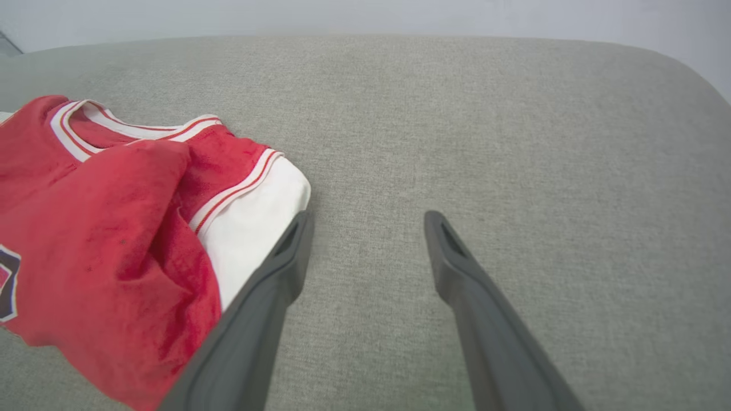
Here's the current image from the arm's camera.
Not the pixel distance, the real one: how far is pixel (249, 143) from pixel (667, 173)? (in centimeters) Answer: ~31.6 cm
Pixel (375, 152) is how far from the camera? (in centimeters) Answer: Depth: 21.6 cm.
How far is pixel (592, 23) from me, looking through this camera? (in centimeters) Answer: Around 43.8 cm.
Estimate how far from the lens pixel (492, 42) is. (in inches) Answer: About 12.2 in.
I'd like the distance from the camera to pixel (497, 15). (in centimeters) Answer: Somewhere near 45.5 cm.
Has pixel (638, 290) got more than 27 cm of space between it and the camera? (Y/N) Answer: N
